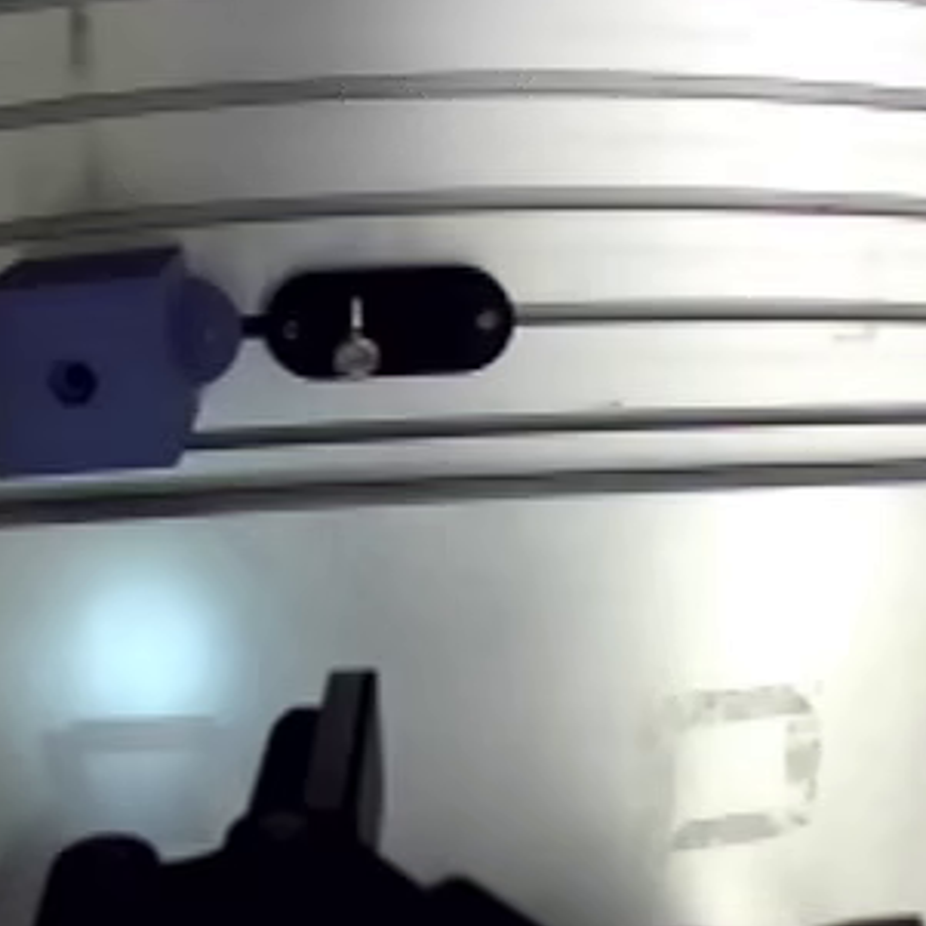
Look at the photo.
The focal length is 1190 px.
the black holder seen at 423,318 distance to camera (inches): 19.2
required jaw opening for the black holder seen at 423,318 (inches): 1.7
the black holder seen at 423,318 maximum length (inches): 4.4
